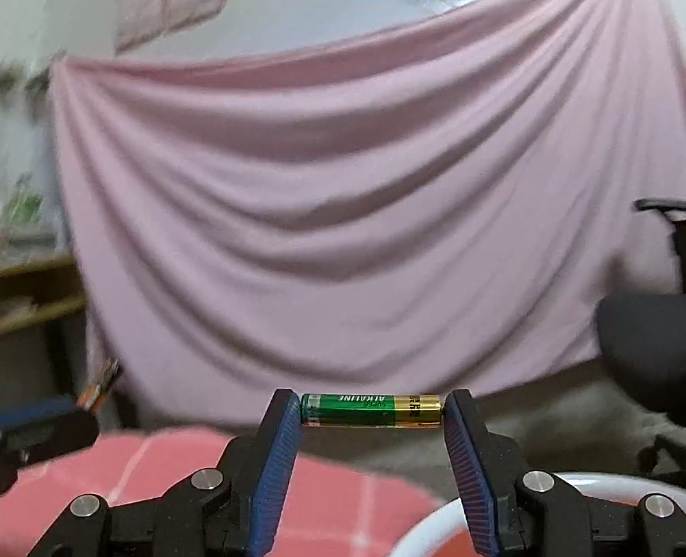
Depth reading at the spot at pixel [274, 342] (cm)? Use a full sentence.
The camera is separated from the spot at pixel [274, 342] by 102.0 cm.
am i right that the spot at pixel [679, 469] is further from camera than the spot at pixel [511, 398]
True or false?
false
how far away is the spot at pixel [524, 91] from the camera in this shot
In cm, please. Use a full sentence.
The distance from the camera to the spot at pixel [524, 91] is 89.2 cm.
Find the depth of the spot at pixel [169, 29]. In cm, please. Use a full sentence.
Along the camera's viewing axis, the spot at pixel [169, 29] is 105.5 cm out.
